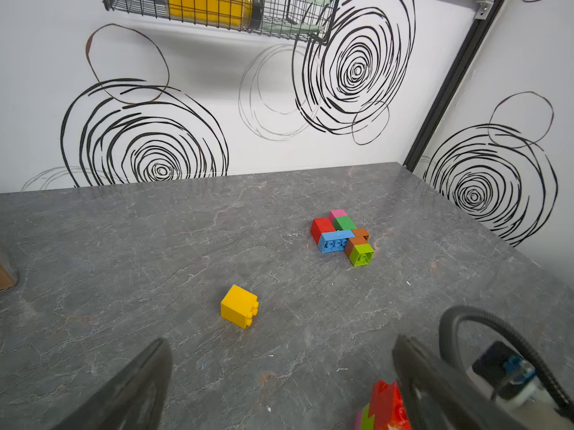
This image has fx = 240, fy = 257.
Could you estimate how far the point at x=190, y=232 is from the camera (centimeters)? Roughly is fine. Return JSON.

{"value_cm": 44}

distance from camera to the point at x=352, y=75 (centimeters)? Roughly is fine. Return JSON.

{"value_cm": 59}

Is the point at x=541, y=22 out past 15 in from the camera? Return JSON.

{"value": true}

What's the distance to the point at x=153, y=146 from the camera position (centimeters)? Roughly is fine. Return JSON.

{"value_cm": 51}

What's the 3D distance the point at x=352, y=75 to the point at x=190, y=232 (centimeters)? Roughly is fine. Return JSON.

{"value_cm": 51}

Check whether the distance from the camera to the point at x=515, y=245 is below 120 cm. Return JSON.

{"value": true}

